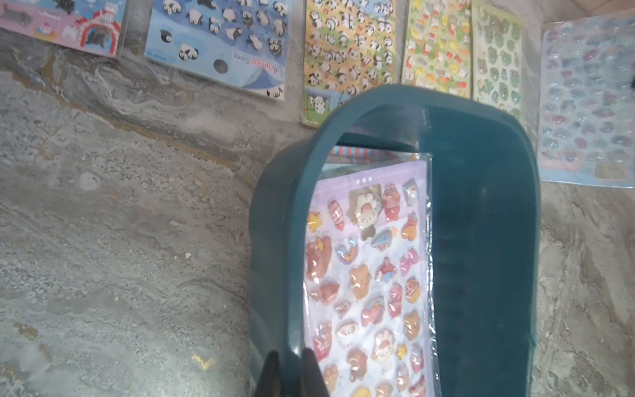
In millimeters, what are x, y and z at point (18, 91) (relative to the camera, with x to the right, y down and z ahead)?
(-164, -55, 136)

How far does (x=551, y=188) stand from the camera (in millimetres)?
386

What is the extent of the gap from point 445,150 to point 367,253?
73mm

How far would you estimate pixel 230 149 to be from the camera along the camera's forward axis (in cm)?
19.0

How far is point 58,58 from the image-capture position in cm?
14.6

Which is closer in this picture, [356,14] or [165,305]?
[165,305]

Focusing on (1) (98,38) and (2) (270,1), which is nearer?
(1) (98,38)

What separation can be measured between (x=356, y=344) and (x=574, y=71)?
44.7 centimetres

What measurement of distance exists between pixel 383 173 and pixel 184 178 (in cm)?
12.5

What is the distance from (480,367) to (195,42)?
0.860 ft

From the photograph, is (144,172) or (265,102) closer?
(144,172)

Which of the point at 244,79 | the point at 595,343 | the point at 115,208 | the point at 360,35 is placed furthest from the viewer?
the point at 595,343

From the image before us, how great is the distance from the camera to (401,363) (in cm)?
15.6

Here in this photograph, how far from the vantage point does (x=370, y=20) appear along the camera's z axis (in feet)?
0.85

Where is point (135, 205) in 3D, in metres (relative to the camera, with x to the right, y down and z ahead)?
(-0.113, 0.004, 0.160)

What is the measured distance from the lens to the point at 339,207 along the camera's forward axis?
133 millimetres

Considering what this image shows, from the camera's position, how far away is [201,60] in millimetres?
183

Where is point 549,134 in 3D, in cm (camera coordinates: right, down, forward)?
(28.9, -7.6, 38.0)

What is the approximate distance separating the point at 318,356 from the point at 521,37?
1.415 ft

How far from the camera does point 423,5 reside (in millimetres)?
293

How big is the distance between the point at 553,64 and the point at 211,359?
1.672 ft

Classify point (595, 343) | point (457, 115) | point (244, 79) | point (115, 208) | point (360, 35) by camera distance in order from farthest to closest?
1. point (595, 343)
2. point (360, 35)
3. point (244, 79)
4. point (115, 208)
5. point (457, 115)

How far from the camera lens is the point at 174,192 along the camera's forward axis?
0.561 ft
